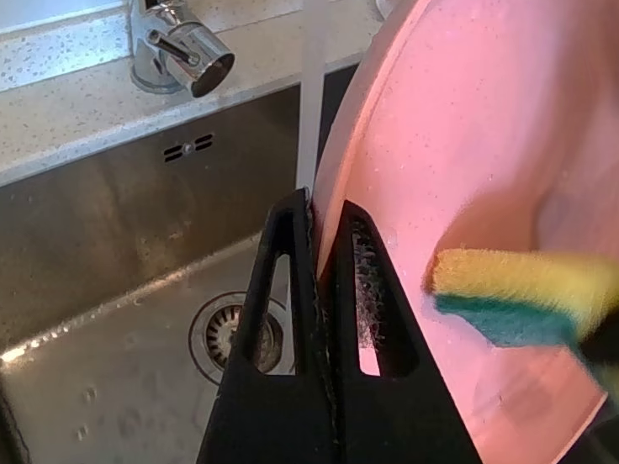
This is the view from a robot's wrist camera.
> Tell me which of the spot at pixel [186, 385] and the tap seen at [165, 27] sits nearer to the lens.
tap seen at [165, 27]
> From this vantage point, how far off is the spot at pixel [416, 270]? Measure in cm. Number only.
19
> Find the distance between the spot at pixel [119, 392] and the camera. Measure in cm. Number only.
50
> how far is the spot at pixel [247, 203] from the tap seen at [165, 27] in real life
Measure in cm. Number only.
22
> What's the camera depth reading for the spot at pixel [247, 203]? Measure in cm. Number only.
58
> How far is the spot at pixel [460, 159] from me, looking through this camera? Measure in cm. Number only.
18
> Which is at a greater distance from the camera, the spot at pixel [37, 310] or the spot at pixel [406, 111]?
spot at pixel [37, 310]
